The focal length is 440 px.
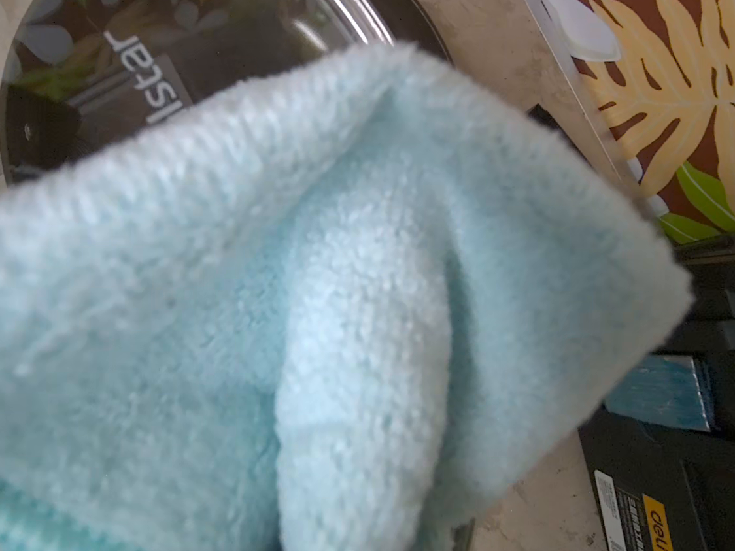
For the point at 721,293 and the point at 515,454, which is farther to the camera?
the point at 721,293

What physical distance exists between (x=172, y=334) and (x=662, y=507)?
0.420 m

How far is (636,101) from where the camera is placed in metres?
0.484

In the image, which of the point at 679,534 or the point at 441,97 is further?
the point at 679,534

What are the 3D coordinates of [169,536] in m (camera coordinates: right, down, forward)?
(-0.030, 0.036, 0.066)

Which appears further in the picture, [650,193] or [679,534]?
[650,193]

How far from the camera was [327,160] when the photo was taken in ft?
0.194

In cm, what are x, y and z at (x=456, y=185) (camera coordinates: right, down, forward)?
(1.3, -1.3, 6.6)

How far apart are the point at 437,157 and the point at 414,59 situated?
0.013 metres

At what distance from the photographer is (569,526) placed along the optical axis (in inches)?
17.01

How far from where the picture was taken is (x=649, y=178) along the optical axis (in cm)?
51.6

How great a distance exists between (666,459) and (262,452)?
37.0 cm

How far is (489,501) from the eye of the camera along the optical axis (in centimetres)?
8.7

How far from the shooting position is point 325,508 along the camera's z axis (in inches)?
2.49

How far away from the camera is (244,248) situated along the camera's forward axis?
5.9cm

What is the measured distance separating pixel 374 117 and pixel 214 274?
0.098 ft

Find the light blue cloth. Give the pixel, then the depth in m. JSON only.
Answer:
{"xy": [186, 325], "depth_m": 0.062}

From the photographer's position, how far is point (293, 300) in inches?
2.67
